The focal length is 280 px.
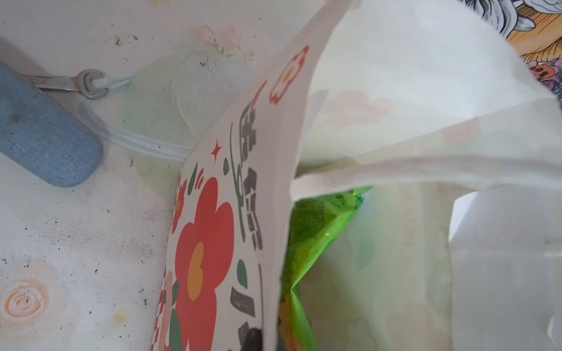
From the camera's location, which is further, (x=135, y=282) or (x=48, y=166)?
(x=135, y=282)

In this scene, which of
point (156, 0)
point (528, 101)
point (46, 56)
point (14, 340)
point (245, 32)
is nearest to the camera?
point (528, 101)

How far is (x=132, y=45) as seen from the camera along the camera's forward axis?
32.8 centimetres

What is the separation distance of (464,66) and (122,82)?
326 mm

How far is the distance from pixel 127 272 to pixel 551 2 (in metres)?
0.686

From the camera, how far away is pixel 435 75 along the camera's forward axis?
109mm

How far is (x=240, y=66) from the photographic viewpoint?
0.382m

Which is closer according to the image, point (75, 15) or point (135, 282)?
point (135, 282)

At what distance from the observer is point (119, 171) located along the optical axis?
0.292 meters

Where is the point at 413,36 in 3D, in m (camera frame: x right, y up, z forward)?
(0.041, 0.041, 0.094)

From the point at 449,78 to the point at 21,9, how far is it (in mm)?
403

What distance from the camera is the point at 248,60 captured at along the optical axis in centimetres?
38.9

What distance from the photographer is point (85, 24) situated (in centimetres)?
31.1

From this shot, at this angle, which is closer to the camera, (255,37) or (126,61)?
(126,61)

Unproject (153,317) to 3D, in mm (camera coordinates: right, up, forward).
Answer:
(-131, -135, 276)

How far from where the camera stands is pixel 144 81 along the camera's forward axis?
324 mm

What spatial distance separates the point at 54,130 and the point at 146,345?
21.0 centimetres

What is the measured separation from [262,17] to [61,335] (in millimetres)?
425

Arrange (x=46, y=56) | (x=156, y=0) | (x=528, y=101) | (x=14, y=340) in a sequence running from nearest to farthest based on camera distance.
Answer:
(x=528, y=101) < (x=14, y=340) < (x=46, y=56) < (x=156, y=0)

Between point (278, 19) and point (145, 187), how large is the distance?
29.5 centimetres

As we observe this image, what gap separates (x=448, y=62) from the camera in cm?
10.6

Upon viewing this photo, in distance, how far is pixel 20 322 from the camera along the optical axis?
0.766 ft

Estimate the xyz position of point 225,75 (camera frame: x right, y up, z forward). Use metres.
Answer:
(-0.074, 0.121, 0.369)
